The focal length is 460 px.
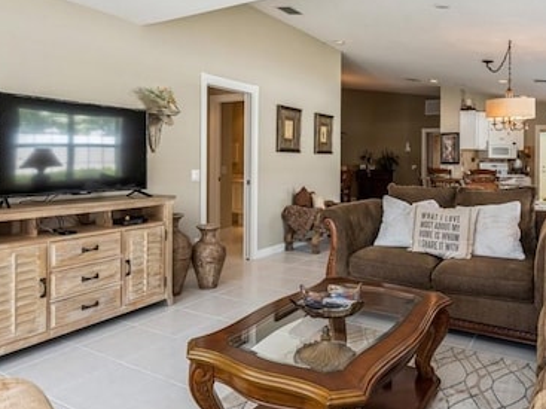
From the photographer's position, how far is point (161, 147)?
4352 mm

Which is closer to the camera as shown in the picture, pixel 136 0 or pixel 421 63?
pixel 136 0

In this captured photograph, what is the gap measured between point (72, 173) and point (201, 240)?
137cm

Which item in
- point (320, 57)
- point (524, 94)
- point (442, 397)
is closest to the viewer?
point (442, 397)

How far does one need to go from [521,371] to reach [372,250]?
1261 millimetres

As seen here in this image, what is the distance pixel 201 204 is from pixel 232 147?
3.02m

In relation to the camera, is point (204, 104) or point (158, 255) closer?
point (158, 255)

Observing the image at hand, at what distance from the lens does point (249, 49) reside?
521 centimetres

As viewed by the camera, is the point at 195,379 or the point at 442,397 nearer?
the point at 195,379

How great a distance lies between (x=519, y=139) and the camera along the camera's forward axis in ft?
32.2

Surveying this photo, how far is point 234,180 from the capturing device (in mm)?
7947

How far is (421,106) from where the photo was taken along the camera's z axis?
37.2 ft

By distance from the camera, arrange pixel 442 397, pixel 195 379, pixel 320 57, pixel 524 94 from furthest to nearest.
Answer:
pixel 524 94
pixel 320 57
pixel 442 397
pixel 195 379

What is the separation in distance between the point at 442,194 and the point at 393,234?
0.57 metres

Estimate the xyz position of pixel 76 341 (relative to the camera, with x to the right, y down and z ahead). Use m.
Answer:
(-1.30, 0.90, 3.25)

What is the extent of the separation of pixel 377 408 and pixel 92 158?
8.74 feet

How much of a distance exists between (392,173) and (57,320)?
9.41m

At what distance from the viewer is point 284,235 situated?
6078 mm

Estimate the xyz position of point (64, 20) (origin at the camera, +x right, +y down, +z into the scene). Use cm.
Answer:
(-159, -142, 351)

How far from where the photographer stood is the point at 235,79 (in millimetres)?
5097

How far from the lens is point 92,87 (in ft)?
12.3

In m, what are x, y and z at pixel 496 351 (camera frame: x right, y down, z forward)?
(1.41, 0.92, 2.87)

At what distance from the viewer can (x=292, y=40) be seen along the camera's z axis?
19.2 feet
